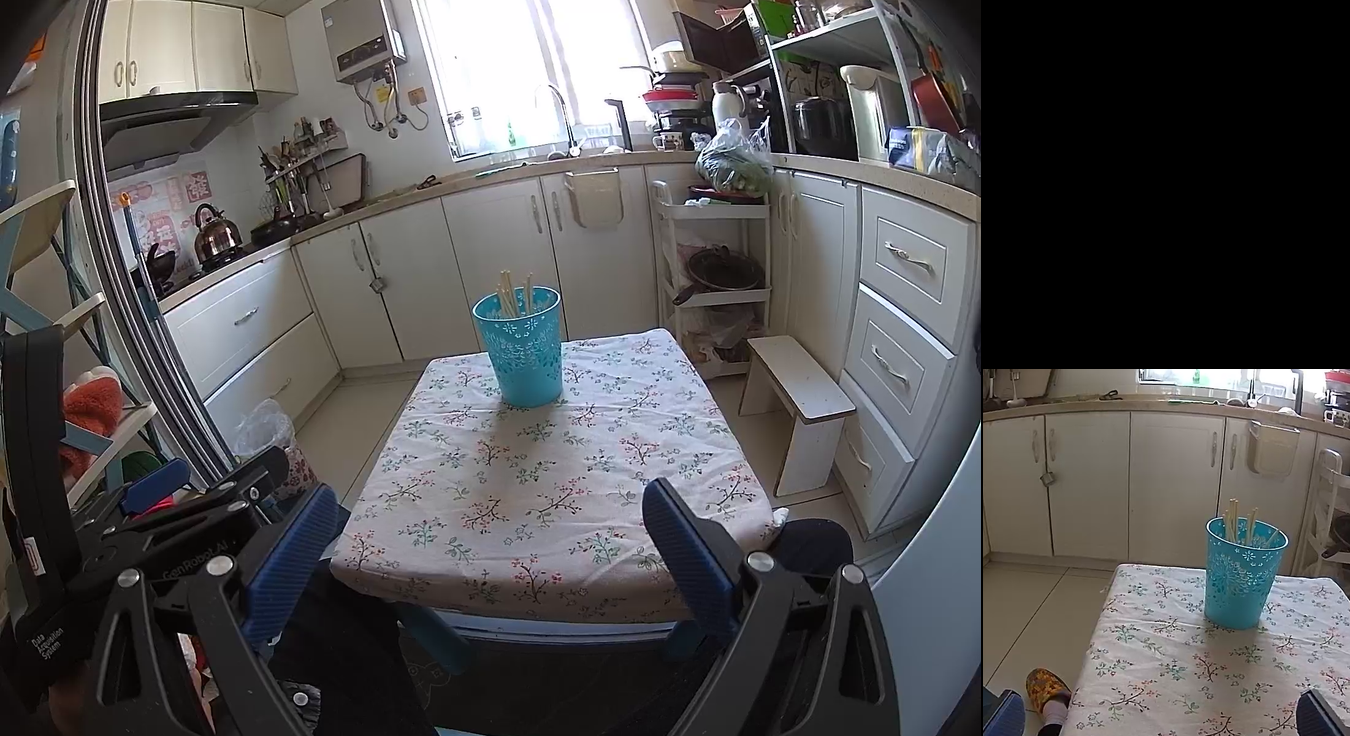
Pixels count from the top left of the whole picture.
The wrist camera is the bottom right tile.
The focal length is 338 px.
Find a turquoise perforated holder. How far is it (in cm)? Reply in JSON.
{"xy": [1244, 575], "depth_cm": 49.0}
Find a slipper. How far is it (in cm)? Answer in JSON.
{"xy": [1046, 686], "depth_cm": 90.3}
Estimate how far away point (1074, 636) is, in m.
1.181
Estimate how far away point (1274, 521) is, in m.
1.305
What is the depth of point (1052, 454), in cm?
126.8
